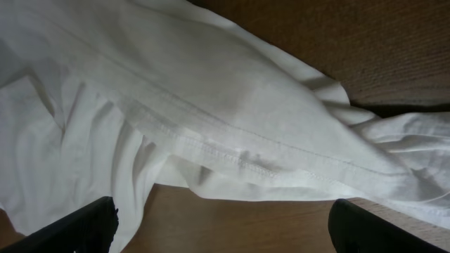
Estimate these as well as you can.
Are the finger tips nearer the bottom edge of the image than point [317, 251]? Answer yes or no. no
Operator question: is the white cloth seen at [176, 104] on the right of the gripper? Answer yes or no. no
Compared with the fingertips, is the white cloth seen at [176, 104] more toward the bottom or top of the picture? top
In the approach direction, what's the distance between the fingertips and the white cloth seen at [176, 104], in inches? about 3.8 inches
